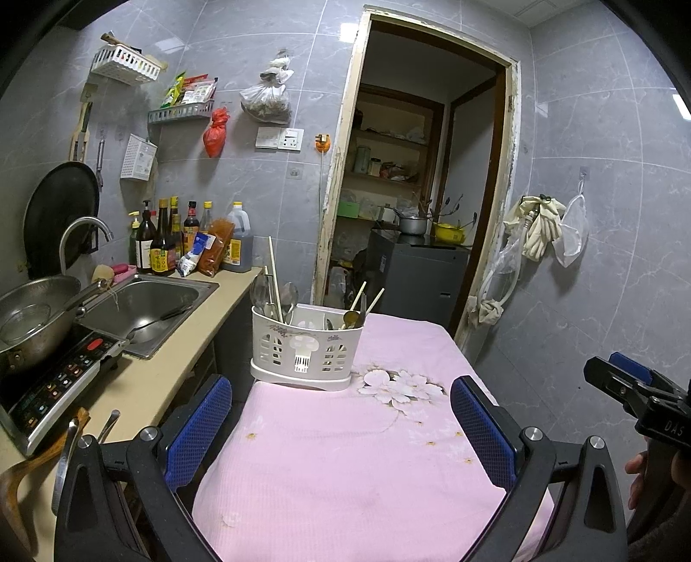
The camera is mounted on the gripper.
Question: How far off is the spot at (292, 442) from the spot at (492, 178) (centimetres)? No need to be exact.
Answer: Roughly 126 cm.

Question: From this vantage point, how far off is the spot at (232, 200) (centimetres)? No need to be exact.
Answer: About 91 cm from the camera.

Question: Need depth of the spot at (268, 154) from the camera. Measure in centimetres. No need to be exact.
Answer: Roughly 85 cm.

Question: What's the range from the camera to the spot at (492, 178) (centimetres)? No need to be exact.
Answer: 98 cm from the camera.

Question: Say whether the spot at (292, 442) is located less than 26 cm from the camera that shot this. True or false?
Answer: false

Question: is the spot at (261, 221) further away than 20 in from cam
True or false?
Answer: true

